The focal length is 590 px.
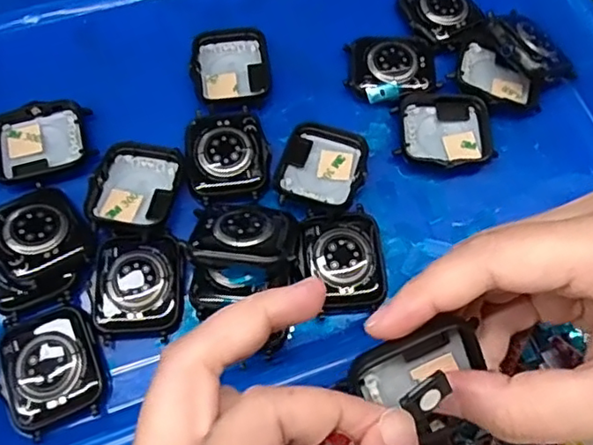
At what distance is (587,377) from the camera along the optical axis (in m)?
0.174

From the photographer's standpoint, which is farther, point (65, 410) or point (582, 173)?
point (582, 173)

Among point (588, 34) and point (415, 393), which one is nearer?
point (415, 393)

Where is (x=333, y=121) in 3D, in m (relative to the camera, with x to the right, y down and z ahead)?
(0.018, -0.050, 0.287)

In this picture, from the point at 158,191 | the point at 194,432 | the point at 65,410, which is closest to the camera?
the point at 194,432

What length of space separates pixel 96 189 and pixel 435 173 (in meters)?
0.155

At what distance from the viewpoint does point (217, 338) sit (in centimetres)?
17.0

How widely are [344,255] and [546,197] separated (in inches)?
4.21

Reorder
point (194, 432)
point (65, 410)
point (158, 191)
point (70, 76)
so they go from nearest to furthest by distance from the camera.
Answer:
point (194, 432) → point (65, 410) → point (158, 191) → point (70, 76)

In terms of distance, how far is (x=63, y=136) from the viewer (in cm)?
27.2

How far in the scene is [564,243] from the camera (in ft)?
0.552

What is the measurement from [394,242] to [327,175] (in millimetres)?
43

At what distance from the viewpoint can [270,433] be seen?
0.149 metres

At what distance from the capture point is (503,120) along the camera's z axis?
11.41 inches

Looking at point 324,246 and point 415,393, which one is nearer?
point 415,393

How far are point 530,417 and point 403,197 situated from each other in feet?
0.400

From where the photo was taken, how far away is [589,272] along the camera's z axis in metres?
0.167

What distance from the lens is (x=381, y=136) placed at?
0.284 metres

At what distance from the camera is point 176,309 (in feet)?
0.794

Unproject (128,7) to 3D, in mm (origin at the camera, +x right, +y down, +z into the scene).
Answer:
(-91, -117, 312)

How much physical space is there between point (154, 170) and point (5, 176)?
0.213 ft

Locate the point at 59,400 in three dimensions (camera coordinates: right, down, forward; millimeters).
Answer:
(-89, 66, 227)
